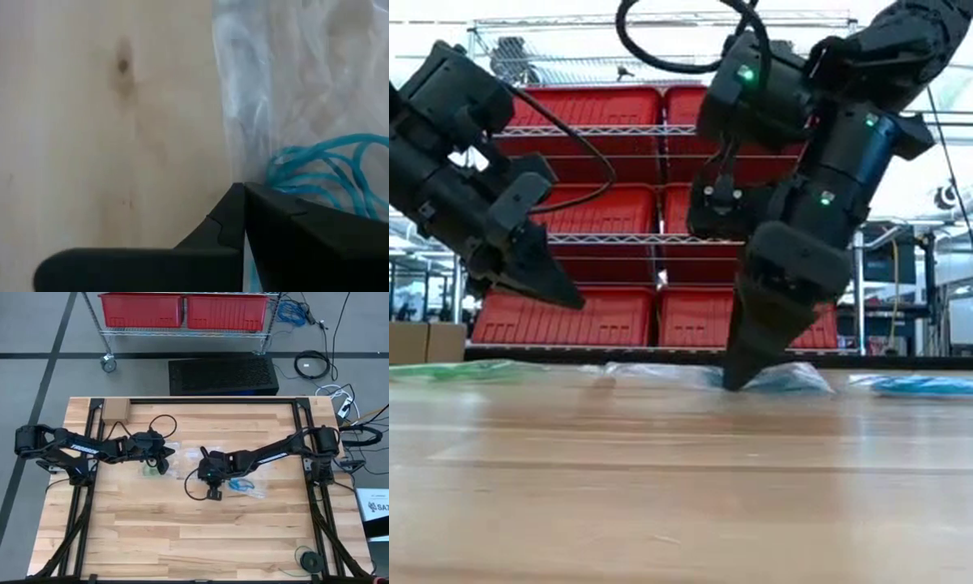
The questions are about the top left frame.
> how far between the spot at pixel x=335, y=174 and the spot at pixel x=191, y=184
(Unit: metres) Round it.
0.06 metres
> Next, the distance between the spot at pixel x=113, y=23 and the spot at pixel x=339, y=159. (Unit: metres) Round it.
0.12 metres
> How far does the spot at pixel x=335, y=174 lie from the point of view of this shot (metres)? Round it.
0.10 metres
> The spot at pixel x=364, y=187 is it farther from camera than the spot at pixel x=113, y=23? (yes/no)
no
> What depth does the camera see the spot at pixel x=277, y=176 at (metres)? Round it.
0.11 metres
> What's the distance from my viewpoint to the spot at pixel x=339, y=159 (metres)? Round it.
0.10 metres
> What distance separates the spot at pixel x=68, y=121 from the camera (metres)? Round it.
0.12 metres
